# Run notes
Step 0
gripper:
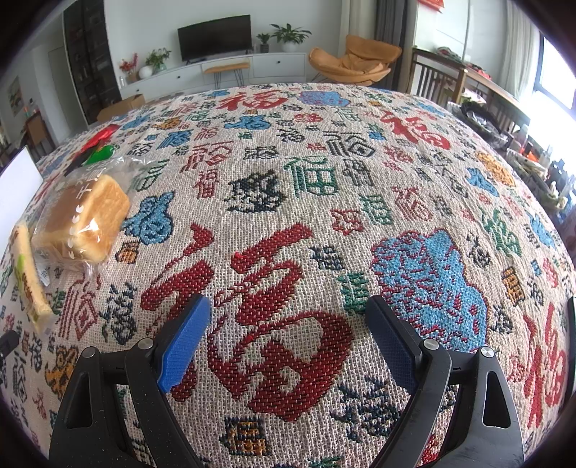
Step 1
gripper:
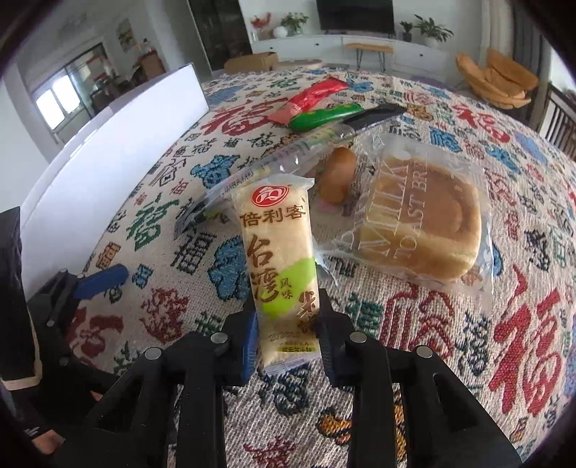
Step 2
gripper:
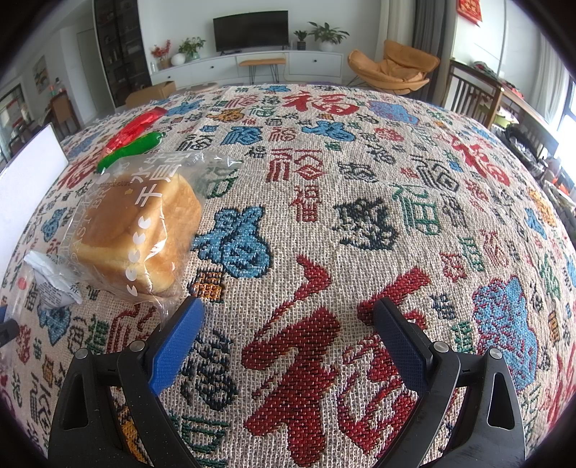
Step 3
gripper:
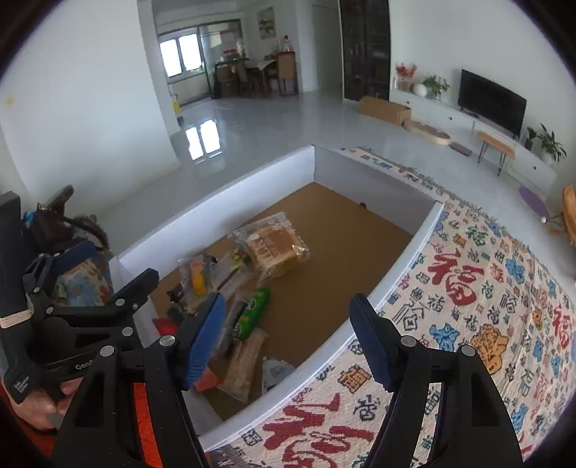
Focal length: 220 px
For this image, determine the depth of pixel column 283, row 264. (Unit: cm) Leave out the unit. 34.8
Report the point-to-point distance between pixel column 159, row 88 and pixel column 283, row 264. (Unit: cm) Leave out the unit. 318.9
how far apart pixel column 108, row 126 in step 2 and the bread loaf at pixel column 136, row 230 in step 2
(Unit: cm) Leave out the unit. 49.3
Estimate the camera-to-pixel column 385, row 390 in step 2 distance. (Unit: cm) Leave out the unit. 8.5
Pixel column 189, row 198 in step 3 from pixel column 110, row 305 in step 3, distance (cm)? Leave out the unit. 164.8
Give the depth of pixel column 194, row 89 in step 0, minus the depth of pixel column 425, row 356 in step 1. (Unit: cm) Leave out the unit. 198.5
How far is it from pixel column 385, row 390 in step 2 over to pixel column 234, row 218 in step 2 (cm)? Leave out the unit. 14.4
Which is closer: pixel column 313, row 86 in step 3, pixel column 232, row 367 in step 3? pixel column 232, row 367 in step 3
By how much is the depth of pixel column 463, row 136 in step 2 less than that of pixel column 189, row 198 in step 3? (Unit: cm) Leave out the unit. 132.7
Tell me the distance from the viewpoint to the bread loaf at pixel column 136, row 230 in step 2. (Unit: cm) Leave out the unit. 8.8
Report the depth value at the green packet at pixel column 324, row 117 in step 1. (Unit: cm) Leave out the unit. 22.7
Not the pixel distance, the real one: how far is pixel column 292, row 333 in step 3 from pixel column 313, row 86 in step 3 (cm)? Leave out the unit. 436.5
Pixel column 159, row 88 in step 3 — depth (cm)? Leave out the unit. 211.9
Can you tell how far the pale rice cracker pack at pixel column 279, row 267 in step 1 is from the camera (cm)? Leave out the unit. 9.6
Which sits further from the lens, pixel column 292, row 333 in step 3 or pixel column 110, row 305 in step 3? pixel column 292, row 333 in step 3
